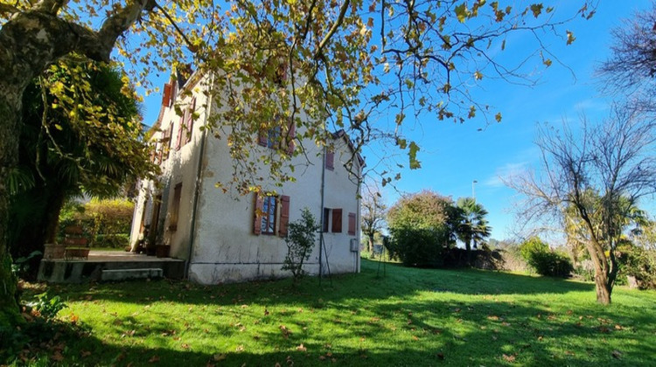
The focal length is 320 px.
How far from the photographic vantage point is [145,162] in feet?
28.9

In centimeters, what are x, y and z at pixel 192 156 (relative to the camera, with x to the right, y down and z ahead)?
(-458, -90, 1080)

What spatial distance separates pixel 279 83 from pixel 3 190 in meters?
4.14

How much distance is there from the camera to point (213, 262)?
992cm

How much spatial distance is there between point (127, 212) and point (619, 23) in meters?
22.6

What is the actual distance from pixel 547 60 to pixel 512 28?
576 millimetres

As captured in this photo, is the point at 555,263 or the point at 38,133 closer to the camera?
the point at 38,133

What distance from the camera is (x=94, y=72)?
905 cm

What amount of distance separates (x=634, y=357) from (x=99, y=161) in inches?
478

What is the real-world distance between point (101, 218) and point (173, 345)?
17.6 meters

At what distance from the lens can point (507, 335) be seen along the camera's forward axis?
620cm

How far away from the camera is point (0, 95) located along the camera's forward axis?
9.53 feet

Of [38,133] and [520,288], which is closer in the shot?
[38,133]

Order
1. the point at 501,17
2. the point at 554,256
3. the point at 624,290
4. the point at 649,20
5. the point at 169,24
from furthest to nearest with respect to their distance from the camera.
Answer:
the point at 554,256, the point at 624,290, the point at 169,24, the point at 649,20, the point at 501,17

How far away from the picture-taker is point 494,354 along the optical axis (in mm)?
5094

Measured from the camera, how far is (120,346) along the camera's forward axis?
4.36 meters

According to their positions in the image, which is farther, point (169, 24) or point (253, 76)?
point (169, 24)

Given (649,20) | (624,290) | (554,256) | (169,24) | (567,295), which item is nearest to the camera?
(649,20)

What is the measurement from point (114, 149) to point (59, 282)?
138 inches

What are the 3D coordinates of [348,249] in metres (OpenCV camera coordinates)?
(0.94, 3.03, 14.63)

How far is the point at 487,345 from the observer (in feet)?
18.0

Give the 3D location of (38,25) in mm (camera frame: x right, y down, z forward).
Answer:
(-2790, -1519, 3068)

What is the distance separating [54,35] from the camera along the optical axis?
3.16m
